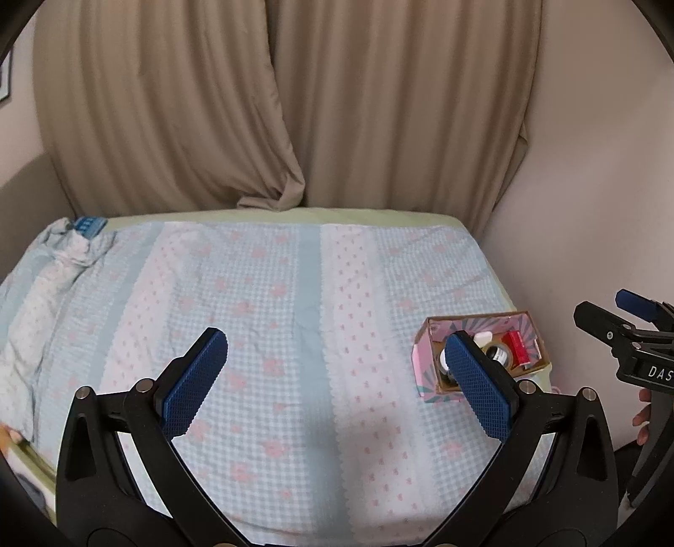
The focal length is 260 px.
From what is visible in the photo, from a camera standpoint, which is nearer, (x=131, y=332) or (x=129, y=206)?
(x=131, y=332)

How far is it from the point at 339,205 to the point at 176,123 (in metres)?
0.73

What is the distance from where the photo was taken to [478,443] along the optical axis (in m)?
0.39

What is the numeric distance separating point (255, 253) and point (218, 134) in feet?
1.43

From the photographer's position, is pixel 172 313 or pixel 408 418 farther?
pixel 172 313

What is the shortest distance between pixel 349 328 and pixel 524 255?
73.6cm

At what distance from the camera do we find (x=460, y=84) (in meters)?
0.70

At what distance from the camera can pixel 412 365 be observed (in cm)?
55.3

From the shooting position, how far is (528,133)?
0.70 meters

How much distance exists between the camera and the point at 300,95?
729mm

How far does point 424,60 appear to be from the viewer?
2.122 feet

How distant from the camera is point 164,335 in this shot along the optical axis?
534mm

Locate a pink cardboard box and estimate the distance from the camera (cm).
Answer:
(426, 349), 51.1 cm

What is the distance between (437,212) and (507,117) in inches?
21.65

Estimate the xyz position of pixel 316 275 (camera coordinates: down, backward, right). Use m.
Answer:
(0.046, -0.728, -0.060)

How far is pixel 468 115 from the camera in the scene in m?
0.78

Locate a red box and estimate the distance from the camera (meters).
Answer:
(517, 346), 0.527 meters

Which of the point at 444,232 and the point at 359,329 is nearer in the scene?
the point at 359,329

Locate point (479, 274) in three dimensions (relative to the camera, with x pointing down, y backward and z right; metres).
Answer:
(0.050, -0.755, 0.463)
